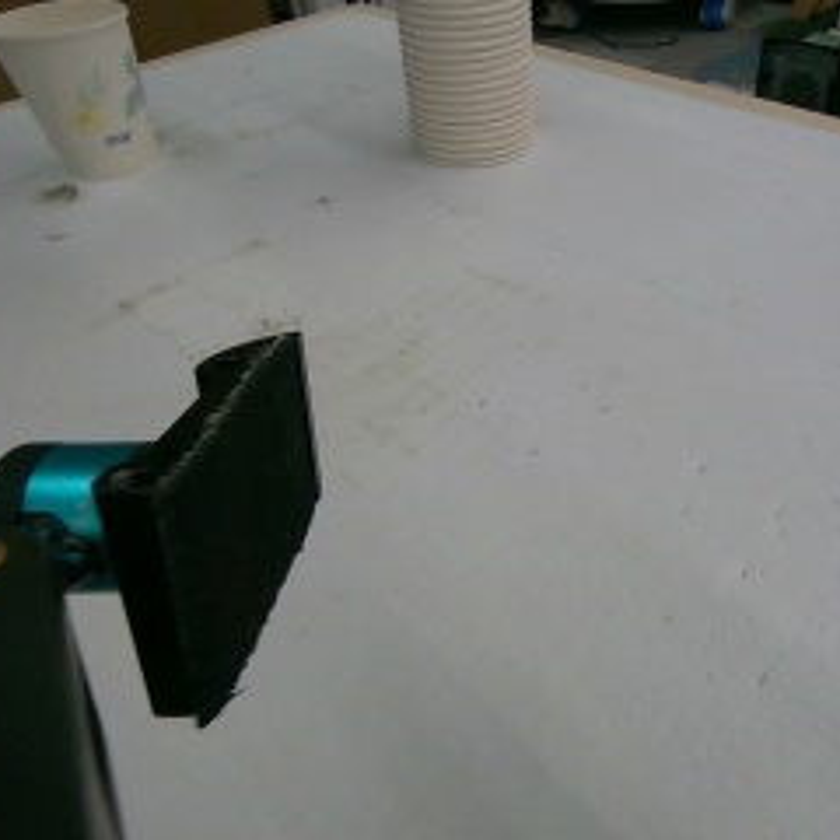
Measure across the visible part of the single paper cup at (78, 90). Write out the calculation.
Actual size: about 6.2 cm
Edge pixels: (24, 102), (140, 77)
Size in the image = sqrt((140 - 24)^2 + (102 - 77)^2) = 119 px
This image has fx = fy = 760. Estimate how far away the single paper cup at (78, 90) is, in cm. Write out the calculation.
Depth = focal length * actual size / size in the image = 760 * 6.2 / 119 = 39.6 cm
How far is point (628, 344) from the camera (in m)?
0.302
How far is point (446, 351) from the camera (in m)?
0.304
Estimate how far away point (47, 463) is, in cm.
8.3
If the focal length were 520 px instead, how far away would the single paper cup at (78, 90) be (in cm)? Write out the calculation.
Depth = focal length * actual size / size in the image = 520 * 6.2 / 119 = 27.1 cm
